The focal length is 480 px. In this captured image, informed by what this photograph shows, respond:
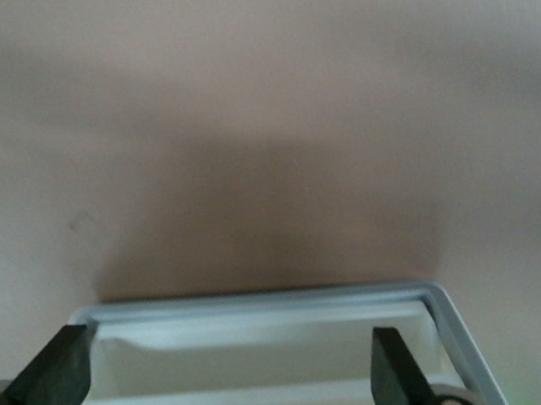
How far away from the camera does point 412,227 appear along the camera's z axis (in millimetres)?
353

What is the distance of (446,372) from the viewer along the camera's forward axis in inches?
13.67

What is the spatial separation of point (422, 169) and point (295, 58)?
0.118m

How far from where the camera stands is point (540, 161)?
0.326 meters

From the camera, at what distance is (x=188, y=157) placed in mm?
310

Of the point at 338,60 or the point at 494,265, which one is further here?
the point at 494,265

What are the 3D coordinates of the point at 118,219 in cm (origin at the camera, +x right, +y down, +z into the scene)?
(-10.7, 1.2, 33.5)

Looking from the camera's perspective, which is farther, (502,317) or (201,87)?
(502,317)

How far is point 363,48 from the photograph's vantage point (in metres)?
0.275

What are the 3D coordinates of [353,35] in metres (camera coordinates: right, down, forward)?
(0.047, -0.096, 0.270)

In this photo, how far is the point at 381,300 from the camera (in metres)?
0.376

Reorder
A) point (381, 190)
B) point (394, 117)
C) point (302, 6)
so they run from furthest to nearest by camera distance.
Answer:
point (381, 190) → point (394, 117) → point (302, 6)

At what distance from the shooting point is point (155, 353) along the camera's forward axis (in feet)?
1.219

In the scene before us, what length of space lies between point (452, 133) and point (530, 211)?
96mm

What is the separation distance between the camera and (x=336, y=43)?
0.272 metres

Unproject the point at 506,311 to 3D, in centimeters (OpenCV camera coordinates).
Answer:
(19.8, 9.1, 41.1)

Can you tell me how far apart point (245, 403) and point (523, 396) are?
32.1cm

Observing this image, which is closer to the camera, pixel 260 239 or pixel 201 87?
pixel 201 87

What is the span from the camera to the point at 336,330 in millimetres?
373

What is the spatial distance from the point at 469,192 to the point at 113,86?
248mm

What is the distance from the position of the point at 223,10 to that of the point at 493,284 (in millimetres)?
298

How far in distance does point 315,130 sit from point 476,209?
137mm

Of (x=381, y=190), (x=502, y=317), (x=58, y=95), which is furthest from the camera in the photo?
(x=502, y=317)
